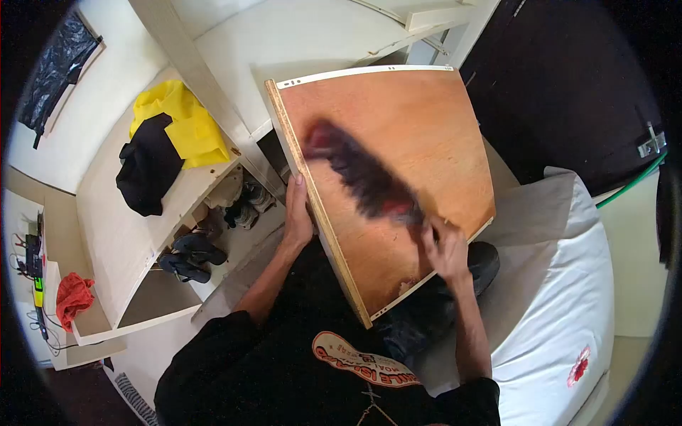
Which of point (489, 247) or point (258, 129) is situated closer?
point (258, 129)

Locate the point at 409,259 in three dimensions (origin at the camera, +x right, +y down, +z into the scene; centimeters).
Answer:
(13.0, 8.6, 39.4)

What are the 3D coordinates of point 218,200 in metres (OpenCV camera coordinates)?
(-0.414, -0.047, 0.654)

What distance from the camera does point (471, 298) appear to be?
31.4cm

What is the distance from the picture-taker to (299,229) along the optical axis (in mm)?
319

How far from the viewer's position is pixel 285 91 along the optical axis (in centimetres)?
28.2

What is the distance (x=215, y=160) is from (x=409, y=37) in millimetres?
529

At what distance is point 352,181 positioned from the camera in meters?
0.325

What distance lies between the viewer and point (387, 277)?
1.243 feet

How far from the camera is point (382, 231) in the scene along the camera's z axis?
0.365 m

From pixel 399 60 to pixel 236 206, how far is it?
28.54 inches

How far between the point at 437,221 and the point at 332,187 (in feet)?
0.601

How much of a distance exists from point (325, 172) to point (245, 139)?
0.149 m

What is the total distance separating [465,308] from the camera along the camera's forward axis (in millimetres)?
308

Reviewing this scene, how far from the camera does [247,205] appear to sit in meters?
0.773

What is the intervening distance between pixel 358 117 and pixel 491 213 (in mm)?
472

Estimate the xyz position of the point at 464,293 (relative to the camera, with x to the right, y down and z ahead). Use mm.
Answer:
(212, 137, 315)

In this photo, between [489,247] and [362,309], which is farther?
[489,247]

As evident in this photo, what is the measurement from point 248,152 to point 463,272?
43.1 cm

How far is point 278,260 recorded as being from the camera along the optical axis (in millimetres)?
322
